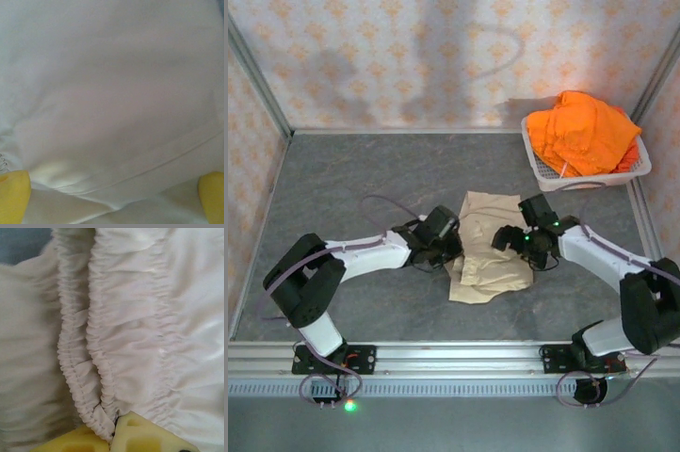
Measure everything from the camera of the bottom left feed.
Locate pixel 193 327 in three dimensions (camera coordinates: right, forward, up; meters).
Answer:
(0.050, 0.137, 0.007)

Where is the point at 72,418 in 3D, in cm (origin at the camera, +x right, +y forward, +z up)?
(-1.9, 10.7, -3.8)

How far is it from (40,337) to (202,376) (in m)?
0.103

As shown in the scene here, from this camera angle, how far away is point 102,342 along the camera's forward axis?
0.101 metres

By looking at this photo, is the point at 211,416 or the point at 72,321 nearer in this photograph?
the point at 72,321

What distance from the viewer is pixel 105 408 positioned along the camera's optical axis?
0.090 m

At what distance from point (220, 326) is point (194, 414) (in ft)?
0.200

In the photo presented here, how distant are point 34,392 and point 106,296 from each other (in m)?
0.054

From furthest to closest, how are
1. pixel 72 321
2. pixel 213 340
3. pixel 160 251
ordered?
pixel 213 340
pixel 160 251
pixel 72 321

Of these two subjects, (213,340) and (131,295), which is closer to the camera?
(131,295)

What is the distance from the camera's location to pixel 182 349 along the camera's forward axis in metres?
0.133

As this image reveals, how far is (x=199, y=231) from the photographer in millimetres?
141

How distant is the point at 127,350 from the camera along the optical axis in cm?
10.6

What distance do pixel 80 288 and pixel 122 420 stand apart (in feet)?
0.194

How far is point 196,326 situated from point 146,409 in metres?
0.062

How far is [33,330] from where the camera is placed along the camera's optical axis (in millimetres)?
99

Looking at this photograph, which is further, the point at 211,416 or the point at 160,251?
the point at 211,416

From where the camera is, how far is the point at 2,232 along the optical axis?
96 millimetres

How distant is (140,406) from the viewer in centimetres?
10.7

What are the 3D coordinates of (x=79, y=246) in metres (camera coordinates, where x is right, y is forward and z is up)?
(-0.015, 0.101, 0.042)

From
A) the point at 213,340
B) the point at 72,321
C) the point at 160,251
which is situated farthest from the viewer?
the point at 213,340

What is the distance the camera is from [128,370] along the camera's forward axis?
0.105 m

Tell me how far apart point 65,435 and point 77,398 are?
15mm
